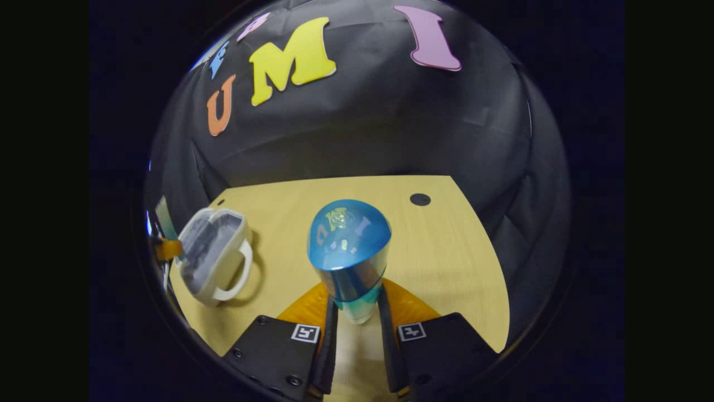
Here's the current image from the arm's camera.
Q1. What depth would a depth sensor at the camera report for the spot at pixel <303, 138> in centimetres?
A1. It's about 58.3 centimetres away.

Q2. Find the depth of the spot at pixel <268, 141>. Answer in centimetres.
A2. Around 59.9 centimetres.

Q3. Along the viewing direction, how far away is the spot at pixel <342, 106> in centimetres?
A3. Roughly 48.6 centimetres from the viewpoint.

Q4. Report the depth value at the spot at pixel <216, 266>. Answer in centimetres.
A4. That's 26.1 centimetres.

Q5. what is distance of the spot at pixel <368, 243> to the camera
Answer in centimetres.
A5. The camera is 7.3 centimetres from the spot at pixel <368, 243>.

